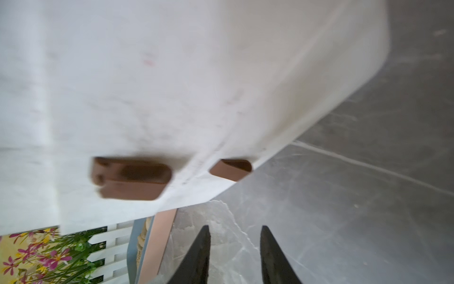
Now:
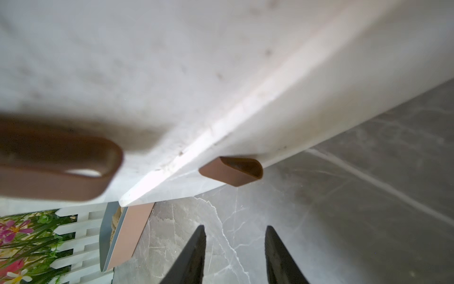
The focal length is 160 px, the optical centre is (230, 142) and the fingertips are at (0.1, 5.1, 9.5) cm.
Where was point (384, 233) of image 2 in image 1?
[336, 185]
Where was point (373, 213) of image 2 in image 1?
[328, 173]
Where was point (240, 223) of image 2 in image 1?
[246, 209]
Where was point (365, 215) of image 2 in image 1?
[325, 176]
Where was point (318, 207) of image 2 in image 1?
[297, 180]
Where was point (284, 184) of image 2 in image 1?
[273, 170]
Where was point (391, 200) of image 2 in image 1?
[336, 162]
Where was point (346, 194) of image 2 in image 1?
[312, 165]
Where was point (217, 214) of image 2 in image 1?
[228, 208]
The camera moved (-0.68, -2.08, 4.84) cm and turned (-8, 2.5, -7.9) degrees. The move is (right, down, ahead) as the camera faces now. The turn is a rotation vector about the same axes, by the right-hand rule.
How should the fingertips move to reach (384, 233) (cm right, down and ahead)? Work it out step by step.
Same point in image 1: (336, 185)
Lens distortion: small
Corrected for the turn = (336, 185) rotated by (8, -2.5, 7.9) degrees = (318, 174)
Parallax in x = 318 - 384 = -66 px
Pixels from centre = 318 - 230 = 88 px
Depth = (focal length × move right - pixels from centre × move ahead) / parallax = (160 × (-0.68) - 88 × 4.84) / (-66) = (-108.8 - 425.92) / (-66) = -534.72 / (-66) = 8.1 cm
Right of the camera ≈ 7.8 cm
Down from the camera ≈ 4.4 cm
From the fingertips = (right, down, depth) - fingertips = (7.8, 4.4, 8.1) - (0.1, 5.1, 9.5) = (7.7, -0.7, -1.4) cm
Would the fingertips close on that exact spot? no
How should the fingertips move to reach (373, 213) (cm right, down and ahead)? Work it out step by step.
Same point in image 1: (328, 173)
Lens distortion: small
Corrected for the turn = (328, 173) rotated by (8, -2.5, 7.9) degrees = (313, 162)
Parallax in x = 313 - 373 = -60 px
Pixels from centre = 313 - 230 = 83 px
Depth = (focal length × move right - pixels from centre × move ahead) / parallax = (160 × (-0.68) - 83 × 4.84) / (-60) = (-108.8 - 401.72) / (-60) = -510.52 / (-60) = 8.5 cm
Right of the camera ≈ 7.6 cm
Down from the camera ≈ 3.5 cm
From the fingertips = (right, down, depth) - fingertips = (7.6, 3.5, 8.5) - (0.1, 5.1, 9.5) = (7.5, -1.6, -1.0) cm
Would the fingertips close on that exact spot? no
